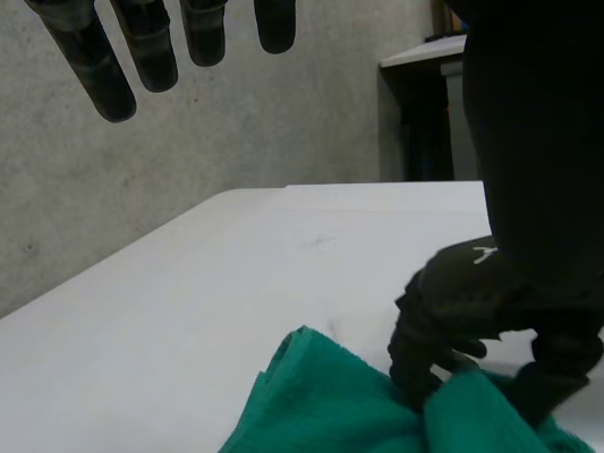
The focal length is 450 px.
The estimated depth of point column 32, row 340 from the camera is 21.8 in.
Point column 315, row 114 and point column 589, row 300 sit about 47.1 in from each other.
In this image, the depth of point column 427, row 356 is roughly 10.1 in.
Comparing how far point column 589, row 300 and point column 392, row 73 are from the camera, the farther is point column 392, row 73.
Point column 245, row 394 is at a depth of 15.0 in.
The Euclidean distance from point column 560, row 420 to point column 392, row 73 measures 68.4 in.
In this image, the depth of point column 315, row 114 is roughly 53.2 in.
